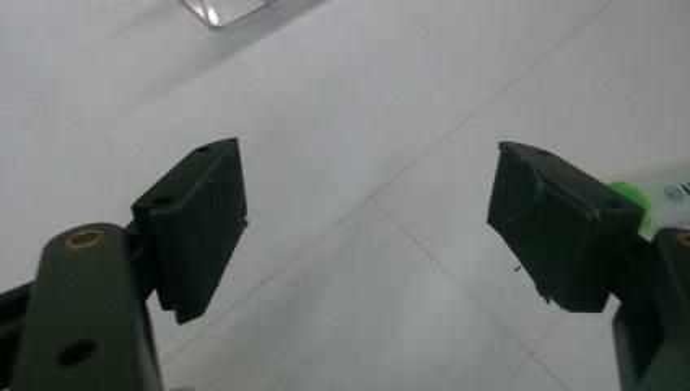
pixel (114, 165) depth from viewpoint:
7 inches
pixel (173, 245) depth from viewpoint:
3 inches
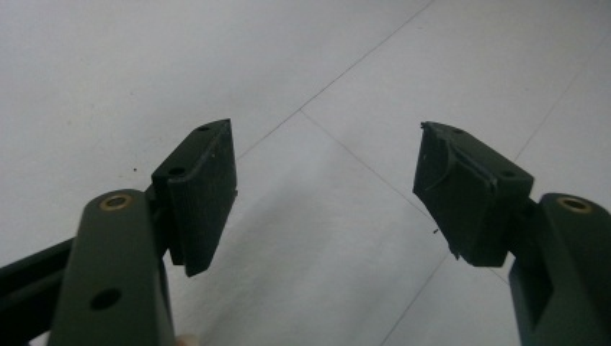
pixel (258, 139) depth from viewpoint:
6 inches
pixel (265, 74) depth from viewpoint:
6 inches
